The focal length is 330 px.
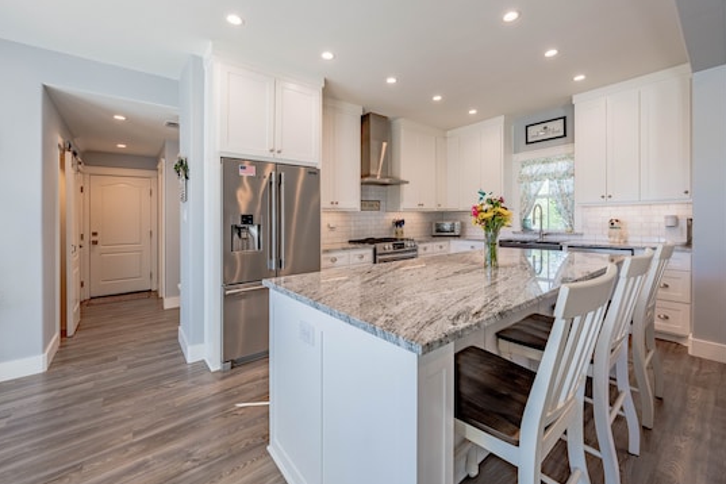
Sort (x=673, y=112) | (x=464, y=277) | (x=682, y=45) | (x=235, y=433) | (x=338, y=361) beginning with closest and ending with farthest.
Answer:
1. (x=338, y=361)
2. (x=464, y=277)
3. (x=235, y=433)
4. (x=682, y=45)
5. (x=673, y=112)

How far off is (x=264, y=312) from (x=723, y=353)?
3.86m

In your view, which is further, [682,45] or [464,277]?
[682,45]

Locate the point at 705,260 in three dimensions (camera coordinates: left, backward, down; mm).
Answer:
(-2883, -2616, 153)

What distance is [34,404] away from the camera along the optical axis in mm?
2378

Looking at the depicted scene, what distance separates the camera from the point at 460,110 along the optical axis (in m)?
4.25

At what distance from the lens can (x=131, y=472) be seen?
173cm

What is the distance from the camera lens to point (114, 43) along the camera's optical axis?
274 cm

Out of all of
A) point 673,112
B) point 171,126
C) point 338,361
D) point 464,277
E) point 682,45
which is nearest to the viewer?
point 338,361

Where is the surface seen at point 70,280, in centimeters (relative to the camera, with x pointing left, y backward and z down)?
(316, -384, 41)

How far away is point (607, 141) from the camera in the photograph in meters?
3.48

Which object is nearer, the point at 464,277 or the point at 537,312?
the point at 464,277

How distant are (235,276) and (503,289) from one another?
2.24 meters

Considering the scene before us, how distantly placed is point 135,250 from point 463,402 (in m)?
6.37

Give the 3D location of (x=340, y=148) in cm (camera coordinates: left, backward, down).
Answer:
(26, -407, -116)

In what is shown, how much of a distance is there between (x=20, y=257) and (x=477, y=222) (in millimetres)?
3498

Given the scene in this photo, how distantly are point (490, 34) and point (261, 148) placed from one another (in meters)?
2.10

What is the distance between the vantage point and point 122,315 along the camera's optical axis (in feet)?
14.6

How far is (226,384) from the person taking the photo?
2588 mm

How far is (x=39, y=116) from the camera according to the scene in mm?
2802

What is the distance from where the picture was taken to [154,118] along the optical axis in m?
3.72

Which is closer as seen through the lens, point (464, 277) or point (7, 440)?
point (464, 277)

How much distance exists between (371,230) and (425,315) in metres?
3.85
